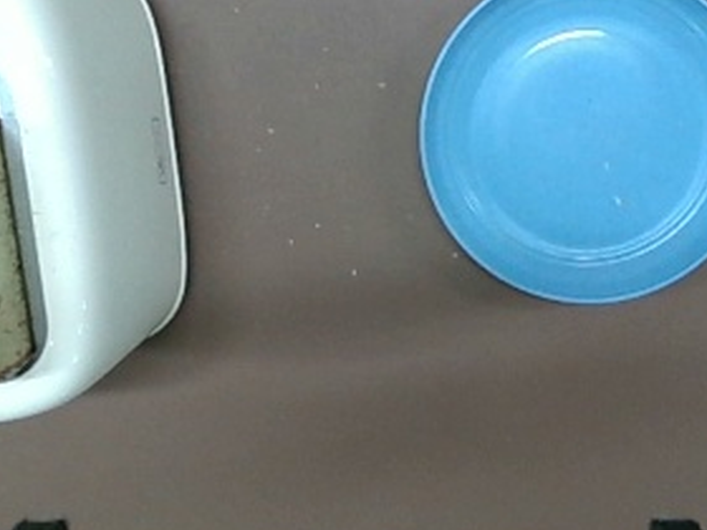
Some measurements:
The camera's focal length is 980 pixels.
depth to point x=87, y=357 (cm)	46.9
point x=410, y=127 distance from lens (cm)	58.3
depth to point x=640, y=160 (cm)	56.6
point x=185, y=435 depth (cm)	63.9
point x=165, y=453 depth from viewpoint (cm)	64.3
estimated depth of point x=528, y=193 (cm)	57.7
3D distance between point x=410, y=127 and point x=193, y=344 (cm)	19.2
